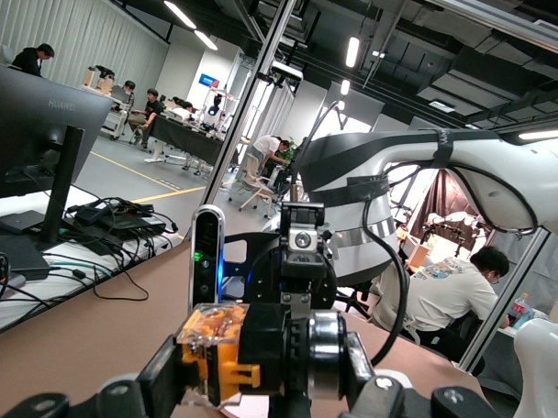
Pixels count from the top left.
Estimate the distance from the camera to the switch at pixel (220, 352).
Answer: 5.3 inches
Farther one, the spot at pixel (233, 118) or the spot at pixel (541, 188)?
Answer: the spot at pixel (233, 118)
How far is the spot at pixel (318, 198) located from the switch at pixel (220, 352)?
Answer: 11.3 inches
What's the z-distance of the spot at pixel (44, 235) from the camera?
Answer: 38.2 inches
